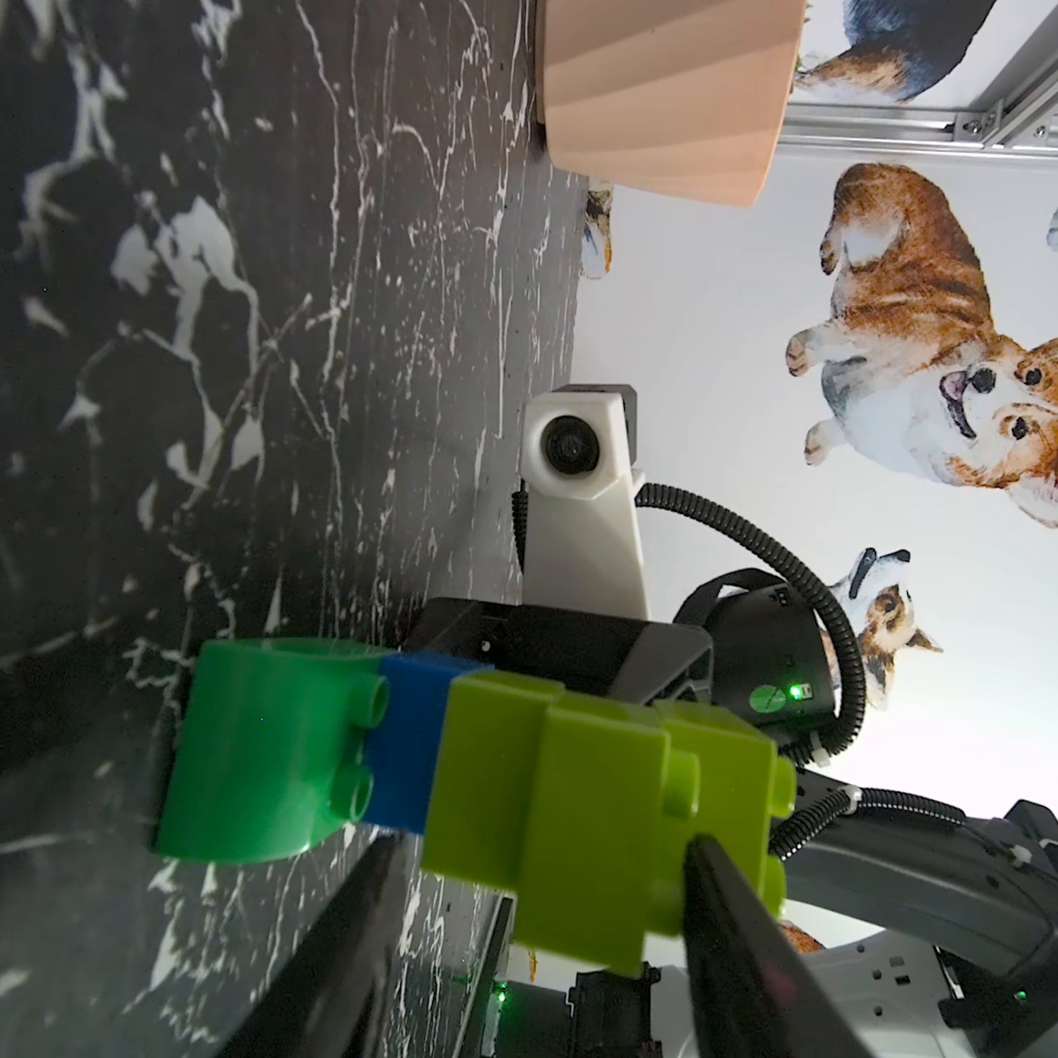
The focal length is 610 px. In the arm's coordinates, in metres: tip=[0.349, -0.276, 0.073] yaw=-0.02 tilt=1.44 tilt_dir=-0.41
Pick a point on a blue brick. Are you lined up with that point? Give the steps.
Blue brick: at (416, 743)
Where the gripper would land if it went straight down: (548, 869)
Error right in the picture ≈ 0.018 m, ignoring height (the point only appears left of the landing spot because of the viewpoint)
Error up in the picture ≈ -0.007 m, ignoring height (the point only appears above the landing spot because of the viewpoint)
Picture right, in the arm's axes = (cos(yaw), sin(yaw)) = (cos(-0.02), sin(-0.02)) = (1.000, -0.020)
Picture up, in the arm's axes = (-sin(yaw), cos(yaw)) = (0.020, 1.000)
Move = error right · picture right + error up · picture up = 0.018 · (1.000, -0.020) + (-0.007) · (0.020, 1.000) = (0.018, -0.007) m
Goal = tip + move = (0.349, -0.276) + (0.018, -0.007) = (0.367, -0.283) m
Length of the move = √(0.018² + (-0.007)²) = 0.019 m
Lined up (within 0.02 m)? 0.019 < 0.02, so yes
